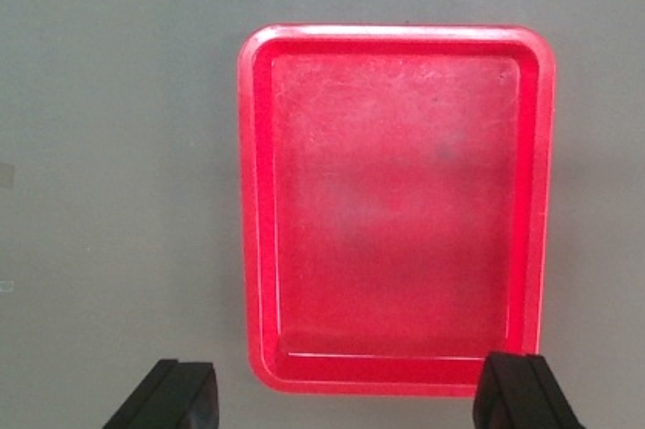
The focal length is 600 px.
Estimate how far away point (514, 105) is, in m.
0.526
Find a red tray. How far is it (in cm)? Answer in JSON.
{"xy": [397, 139], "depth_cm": 53.5}
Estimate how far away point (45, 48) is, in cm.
53.2
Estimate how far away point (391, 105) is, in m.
0.530
